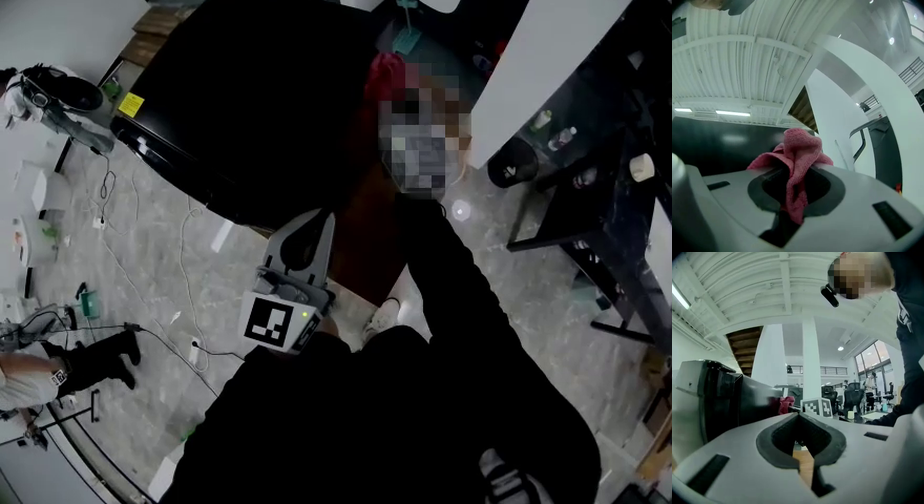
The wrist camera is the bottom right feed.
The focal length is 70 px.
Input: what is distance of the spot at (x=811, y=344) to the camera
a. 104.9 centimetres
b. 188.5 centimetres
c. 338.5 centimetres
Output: a
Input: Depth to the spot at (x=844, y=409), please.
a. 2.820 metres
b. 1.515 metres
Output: b
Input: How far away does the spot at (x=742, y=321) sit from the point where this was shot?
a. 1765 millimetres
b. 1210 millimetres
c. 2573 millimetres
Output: b
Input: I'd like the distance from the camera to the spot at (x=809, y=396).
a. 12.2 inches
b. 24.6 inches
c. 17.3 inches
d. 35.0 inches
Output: d
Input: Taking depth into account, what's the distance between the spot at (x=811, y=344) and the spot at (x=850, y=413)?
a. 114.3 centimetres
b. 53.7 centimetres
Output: a
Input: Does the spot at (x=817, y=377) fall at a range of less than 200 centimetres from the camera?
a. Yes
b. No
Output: a
